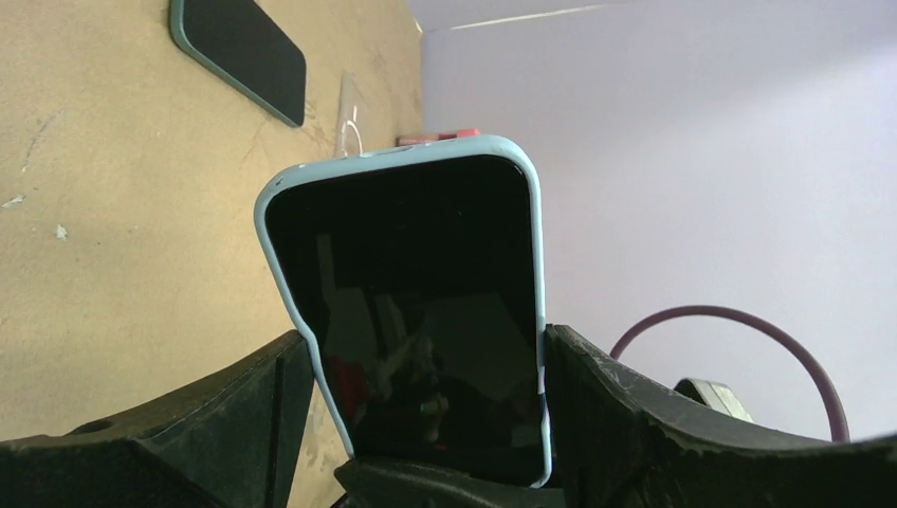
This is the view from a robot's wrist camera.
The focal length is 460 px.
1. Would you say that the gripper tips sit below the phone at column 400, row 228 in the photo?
Yes
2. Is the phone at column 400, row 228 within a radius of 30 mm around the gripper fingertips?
No
